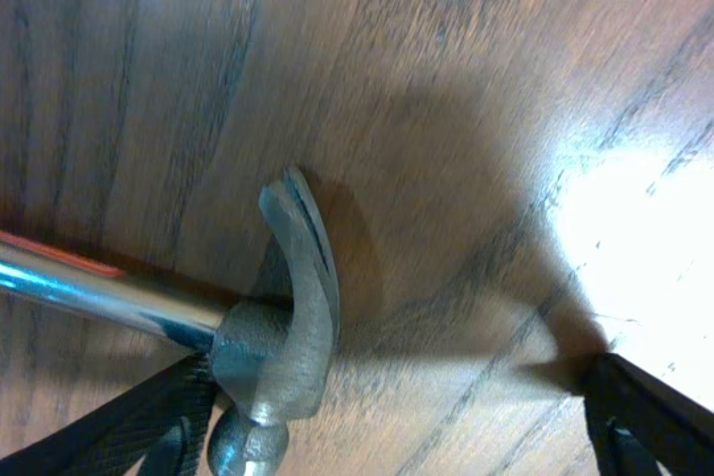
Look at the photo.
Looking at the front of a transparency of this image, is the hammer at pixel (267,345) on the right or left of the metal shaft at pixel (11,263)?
Right.
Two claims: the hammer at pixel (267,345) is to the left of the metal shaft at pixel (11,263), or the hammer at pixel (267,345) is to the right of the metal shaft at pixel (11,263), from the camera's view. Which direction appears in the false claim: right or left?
Left.
